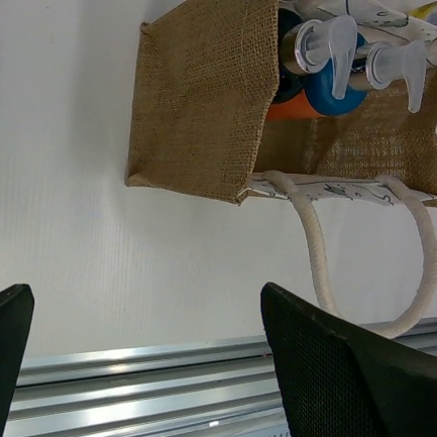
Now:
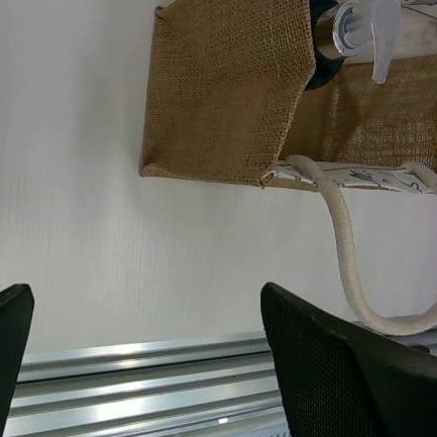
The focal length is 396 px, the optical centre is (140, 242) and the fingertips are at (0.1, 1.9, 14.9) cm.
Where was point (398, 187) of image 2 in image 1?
[370, 200]
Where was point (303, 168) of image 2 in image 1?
[278, 183]
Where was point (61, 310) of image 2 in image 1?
[49, 316]
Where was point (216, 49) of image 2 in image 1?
[190, 63]
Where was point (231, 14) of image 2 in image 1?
[208, 31]
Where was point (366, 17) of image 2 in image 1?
[325, 36]
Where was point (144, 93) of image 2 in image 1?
[130, 106]
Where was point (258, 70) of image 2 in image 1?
[228, 84]
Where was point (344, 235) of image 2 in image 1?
[316, 248]
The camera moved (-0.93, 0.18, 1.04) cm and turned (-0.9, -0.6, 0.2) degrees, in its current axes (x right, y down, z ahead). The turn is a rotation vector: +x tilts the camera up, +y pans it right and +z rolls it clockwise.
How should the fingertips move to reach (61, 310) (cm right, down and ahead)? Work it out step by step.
In image 1: (49, 316)
Lens distortion: small
With the camera's turn undone = (49, 316) rotated by (0.9, 0.6, -0.2) degrees = (54, 310)
Disparity in x = 54 - 61 = -7 px, too small to triangulate
Depth by eye ≈ 35.0 cm
Right of the camera = (x - centre x) · depth / focal length = (61 - 140) · 35.0 / 396 = -7.0 cm
Down from the camera = (y - centre y) · depth / focal length = (310 - 242) · 35.0 / 396 = 6.0 cm
From the fingertips = (right, down, depth) - fingertips = (-7.0, 6.0, 35.0) - (0.1, 1.9, 14.9) = (-7.1, 4.1, 20.1) cm
Would closing now pinch that exact spot? no
